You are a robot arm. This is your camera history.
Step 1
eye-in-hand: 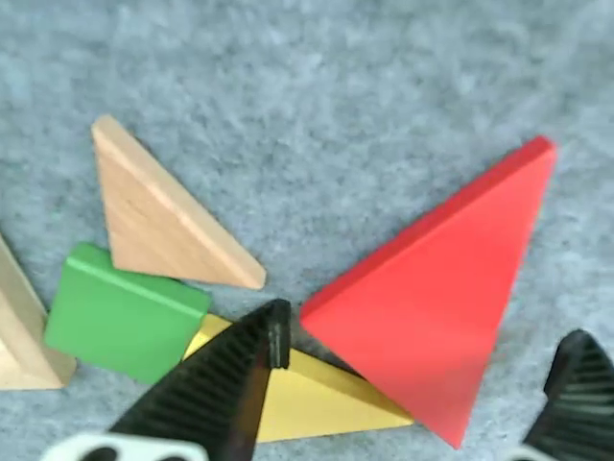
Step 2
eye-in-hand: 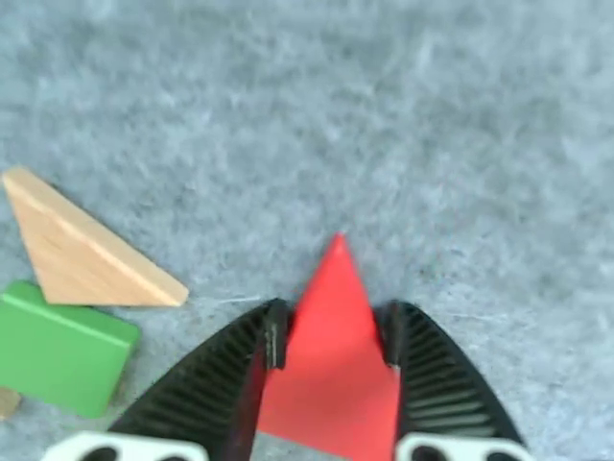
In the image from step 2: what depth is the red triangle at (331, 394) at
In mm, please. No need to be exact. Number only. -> 121
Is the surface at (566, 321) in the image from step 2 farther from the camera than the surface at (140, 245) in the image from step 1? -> yep
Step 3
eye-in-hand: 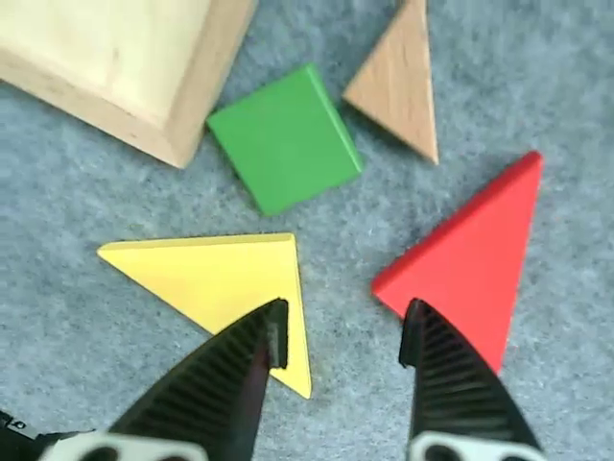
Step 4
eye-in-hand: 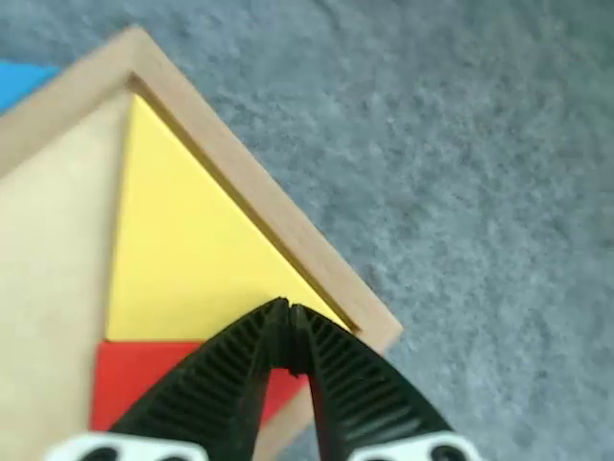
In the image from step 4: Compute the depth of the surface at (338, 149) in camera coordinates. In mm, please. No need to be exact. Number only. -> 138
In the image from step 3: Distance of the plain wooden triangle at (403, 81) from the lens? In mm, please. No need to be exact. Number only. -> 117
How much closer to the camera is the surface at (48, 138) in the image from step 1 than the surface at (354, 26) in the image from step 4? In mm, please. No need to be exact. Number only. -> 47
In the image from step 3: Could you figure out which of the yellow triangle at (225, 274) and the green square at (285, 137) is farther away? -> yellow triangle
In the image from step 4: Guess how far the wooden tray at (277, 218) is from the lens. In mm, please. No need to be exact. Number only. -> 126
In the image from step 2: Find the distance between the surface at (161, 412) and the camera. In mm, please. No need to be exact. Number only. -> 81
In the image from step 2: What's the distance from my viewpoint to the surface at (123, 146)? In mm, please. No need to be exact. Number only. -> 99
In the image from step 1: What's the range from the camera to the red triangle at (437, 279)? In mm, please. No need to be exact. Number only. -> 97
